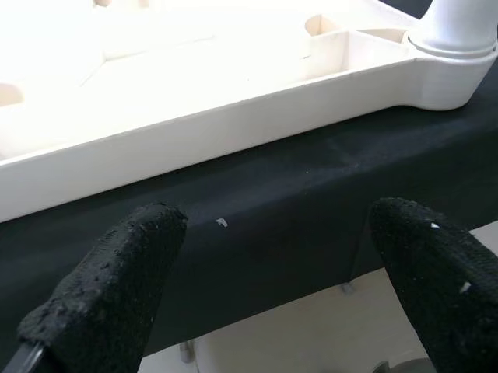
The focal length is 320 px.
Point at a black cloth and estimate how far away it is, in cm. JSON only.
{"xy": [292, 197], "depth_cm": 17.5}
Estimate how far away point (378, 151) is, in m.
0.192
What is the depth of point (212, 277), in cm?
17.9
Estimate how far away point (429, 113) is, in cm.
21.4
